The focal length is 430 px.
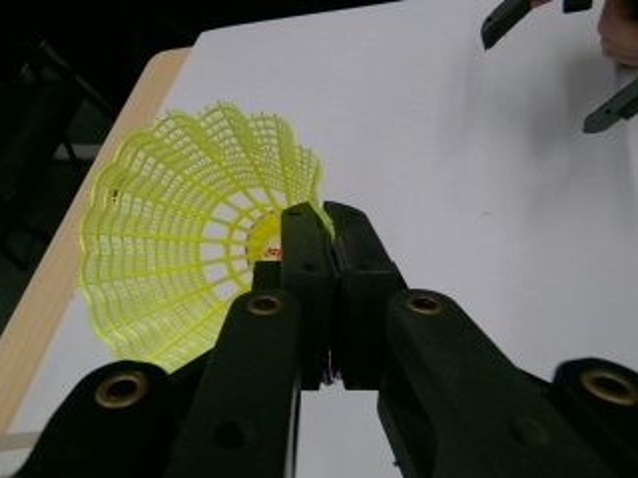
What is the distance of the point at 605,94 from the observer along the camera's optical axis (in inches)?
14.61

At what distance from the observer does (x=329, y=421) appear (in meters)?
0.302

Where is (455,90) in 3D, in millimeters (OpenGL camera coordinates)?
(128, 140, -416)

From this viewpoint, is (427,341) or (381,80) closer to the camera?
(427,341)

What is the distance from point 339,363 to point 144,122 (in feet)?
1.817

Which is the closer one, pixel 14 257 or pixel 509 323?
pixel 509 323

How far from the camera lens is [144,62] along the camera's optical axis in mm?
1421

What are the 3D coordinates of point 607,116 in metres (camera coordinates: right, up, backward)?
(0.175, 0.075, -0.273)

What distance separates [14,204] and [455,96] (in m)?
1.022

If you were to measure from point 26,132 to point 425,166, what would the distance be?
1.041 metres

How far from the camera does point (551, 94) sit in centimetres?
38.5

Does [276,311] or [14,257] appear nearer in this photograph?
[276,311]

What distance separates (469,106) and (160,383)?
40.3 cm

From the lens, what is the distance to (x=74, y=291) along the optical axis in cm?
43.8

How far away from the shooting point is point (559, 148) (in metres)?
0.359

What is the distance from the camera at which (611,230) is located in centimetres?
31.7

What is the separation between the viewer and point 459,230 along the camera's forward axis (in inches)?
13.65
